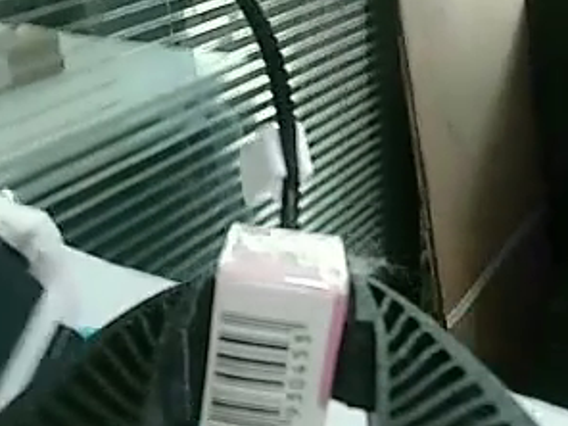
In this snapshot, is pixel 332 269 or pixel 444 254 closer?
pixel 332 269

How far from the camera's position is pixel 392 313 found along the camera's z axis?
0.404 feet

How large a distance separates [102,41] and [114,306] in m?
0.316

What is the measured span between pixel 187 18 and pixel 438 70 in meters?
0.388

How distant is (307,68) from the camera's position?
1002mm

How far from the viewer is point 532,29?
4.294ft

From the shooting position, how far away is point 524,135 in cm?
133.5

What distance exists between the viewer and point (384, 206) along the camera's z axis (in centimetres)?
117.4

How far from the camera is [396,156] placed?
1.168m

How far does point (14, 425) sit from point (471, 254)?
3.887ft

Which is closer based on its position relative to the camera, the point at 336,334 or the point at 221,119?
the point at 336,334

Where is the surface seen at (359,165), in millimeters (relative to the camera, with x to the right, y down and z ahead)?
(97, -60, 1115)

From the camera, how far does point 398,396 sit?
105 mm

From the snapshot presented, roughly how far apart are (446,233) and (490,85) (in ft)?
0.725

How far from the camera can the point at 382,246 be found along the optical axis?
1191 mm

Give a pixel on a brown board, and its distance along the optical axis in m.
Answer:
(459, 79), 1.156 m

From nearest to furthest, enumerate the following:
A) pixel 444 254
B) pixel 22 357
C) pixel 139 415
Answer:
pixel 139 415, pixel 22 357, pixel 444 254

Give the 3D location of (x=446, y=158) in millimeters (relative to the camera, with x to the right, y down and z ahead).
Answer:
(215, -73, 1155)
